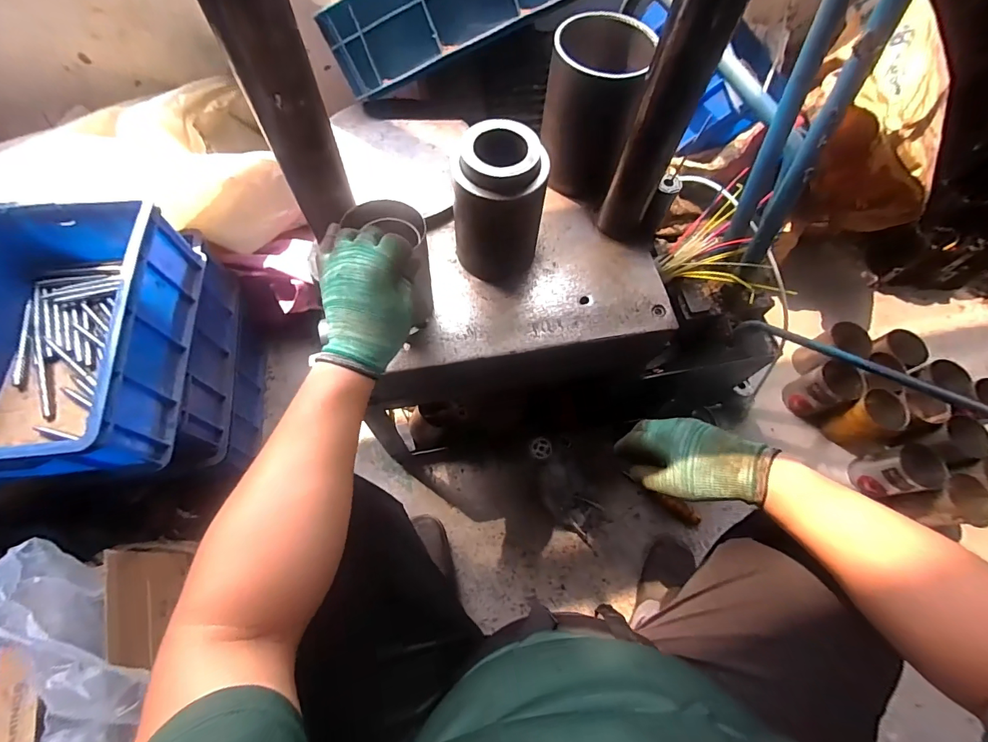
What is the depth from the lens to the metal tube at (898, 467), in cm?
89.7
